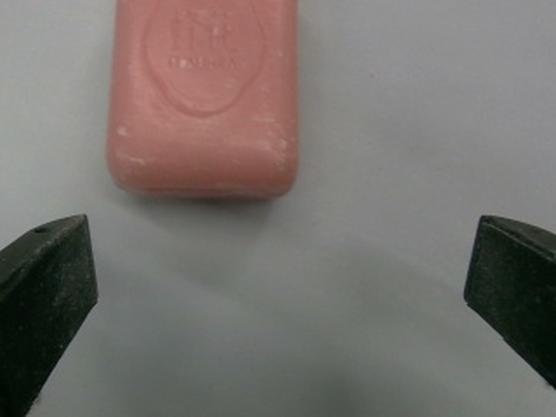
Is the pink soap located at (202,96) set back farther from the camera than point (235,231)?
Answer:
No.
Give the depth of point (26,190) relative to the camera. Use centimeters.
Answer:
About 11.4 centimeters.
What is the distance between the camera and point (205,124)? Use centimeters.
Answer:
About 9.5 centimeters.
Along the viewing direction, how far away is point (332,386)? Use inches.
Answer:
About 4.5 inches.
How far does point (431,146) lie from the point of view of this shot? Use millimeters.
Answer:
About 128 millimeters.
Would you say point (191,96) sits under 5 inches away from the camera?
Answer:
Yes.
